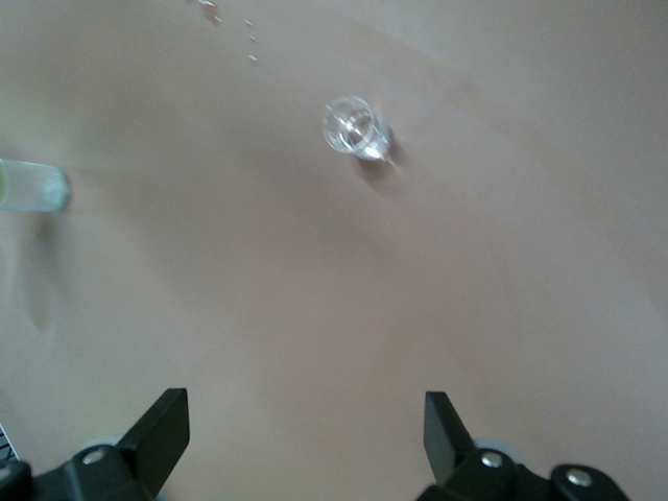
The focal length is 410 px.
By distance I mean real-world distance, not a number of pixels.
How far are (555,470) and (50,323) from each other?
2.482ft

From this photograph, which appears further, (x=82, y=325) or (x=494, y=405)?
(x=82, y=325)

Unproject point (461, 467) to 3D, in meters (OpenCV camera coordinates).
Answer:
(0.033, 0.056, 0.104)

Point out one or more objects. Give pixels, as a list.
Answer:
- small clear glass (355,125)

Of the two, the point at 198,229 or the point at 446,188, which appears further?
the point at 198,229

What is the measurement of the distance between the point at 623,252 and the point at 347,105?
287 mm

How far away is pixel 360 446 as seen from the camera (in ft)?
1.426

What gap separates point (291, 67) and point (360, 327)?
0.966ft

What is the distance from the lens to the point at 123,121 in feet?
1.831

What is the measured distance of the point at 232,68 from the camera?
478 mm

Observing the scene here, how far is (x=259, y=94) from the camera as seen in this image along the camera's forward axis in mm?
464

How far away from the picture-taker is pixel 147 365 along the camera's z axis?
56.1cm

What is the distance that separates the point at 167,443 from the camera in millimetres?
130

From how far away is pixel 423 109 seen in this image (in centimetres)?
38.9

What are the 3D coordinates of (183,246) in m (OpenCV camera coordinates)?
(-0.199, -0.007, 0.523)

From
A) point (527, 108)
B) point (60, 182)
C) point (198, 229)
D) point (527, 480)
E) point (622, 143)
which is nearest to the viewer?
point (527, 480)

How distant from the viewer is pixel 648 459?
32.8 cm

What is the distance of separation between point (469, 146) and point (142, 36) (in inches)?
18.00
